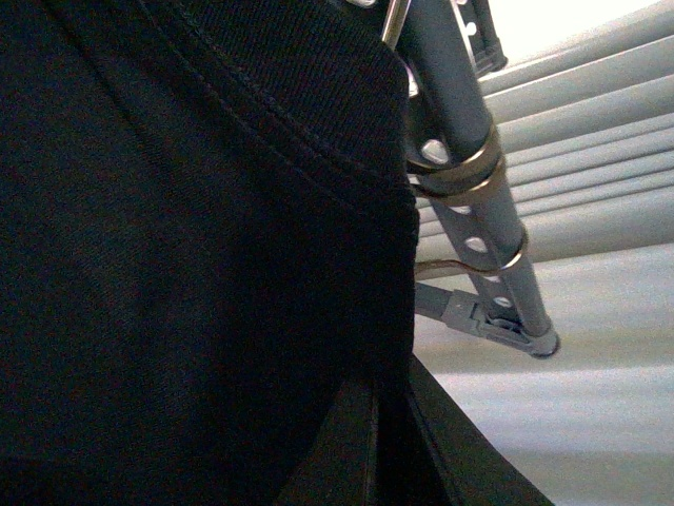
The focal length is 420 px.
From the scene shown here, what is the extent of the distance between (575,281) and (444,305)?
0.986 ft

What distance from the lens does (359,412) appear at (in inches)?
2.86

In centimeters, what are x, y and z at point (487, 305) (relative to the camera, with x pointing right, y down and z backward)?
(16.1, 5.1, -45.1)

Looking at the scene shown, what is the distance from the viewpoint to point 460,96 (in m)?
0.214

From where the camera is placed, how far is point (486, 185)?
245mm

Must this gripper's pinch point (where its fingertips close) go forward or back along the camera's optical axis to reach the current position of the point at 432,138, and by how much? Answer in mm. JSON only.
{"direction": "forward", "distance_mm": 139}

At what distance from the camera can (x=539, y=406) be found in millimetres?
589

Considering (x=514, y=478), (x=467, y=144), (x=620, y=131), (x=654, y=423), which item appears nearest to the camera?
(x=514, y=478)

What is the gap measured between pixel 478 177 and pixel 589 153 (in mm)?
650

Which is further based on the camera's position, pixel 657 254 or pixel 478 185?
pixel 657 254

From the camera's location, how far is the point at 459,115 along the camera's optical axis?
0.725ft

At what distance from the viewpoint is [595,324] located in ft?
1.998

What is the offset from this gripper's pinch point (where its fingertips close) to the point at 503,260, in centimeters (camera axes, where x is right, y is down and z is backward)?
(12.0, -2.0, -22.2)

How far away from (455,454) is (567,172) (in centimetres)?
82.9

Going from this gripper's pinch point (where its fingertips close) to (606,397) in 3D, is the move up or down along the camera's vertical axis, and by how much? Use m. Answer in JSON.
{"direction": "down", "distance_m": 0.163}

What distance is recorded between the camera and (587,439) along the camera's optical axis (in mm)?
561

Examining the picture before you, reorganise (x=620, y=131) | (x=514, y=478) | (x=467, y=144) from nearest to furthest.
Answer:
(x=514, y=478) → (x=467, y=144) → (x=620, y=131)

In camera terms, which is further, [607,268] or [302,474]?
[607,268]

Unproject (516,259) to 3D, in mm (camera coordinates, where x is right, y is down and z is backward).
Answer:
(137, 1, -319)

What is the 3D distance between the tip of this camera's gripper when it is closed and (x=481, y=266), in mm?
277

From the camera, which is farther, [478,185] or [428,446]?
[478,185]

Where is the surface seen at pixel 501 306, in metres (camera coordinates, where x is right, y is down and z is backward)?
(0.171, 0.050, -0.434)

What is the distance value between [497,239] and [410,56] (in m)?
0.155

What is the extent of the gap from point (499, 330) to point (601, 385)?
0.209 m

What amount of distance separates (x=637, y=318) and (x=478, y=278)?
0.346m

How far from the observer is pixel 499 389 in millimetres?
609

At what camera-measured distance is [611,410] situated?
0.549 metres
